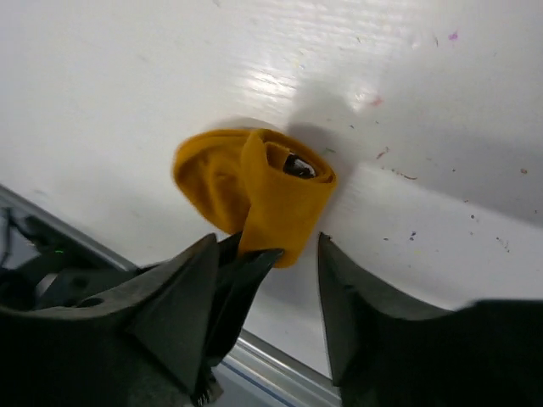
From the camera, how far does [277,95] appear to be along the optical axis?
0.19 meters

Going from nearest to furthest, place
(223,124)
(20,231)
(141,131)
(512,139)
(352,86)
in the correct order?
(512,139) → (352,86) → (223,124) → (141,131) → (20,231)

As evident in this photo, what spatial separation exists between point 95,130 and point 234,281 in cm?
20.8

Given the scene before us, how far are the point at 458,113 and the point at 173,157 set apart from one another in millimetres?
201

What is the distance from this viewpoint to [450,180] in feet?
0.55

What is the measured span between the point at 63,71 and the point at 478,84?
12.32 inches

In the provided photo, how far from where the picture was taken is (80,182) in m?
0.36

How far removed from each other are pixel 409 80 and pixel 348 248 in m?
0.11

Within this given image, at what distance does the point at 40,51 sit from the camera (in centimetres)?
28.7

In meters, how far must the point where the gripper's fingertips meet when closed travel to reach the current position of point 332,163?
0.07

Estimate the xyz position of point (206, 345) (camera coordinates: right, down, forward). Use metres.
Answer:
(-0.043, 0.086, 0.199)

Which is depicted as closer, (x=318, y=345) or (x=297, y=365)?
(x=318, y=345)

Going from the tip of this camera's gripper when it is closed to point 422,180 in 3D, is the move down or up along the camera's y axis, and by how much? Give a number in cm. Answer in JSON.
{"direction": "up", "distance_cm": 3.0}

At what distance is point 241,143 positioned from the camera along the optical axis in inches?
8.19

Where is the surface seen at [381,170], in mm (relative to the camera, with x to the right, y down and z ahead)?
(56, -17, 182)

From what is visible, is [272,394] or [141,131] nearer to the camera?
[141,131]

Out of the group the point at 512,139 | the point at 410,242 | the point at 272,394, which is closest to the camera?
the point at 512,139

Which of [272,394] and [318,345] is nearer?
[318,345]

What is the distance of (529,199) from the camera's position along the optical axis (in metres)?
0.15

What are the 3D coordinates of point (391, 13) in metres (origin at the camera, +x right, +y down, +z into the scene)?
(0.050, -0.083, 0.145)

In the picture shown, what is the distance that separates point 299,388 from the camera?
33.2cm

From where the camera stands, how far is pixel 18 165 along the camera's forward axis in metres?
0.43

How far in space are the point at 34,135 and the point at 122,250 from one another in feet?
0.53

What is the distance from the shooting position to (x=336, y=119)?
18.1cm

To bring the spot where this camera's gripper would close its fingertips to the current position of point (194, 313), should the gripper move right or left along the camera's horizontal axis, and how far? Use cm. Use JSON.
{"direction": "left", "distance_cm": 2.3}

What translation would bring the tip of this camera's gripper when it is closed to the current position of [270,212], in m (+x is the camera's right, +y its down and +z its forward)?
(0.001, -0.013, 0.031)

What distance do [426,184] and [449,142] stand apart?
25 millimetres
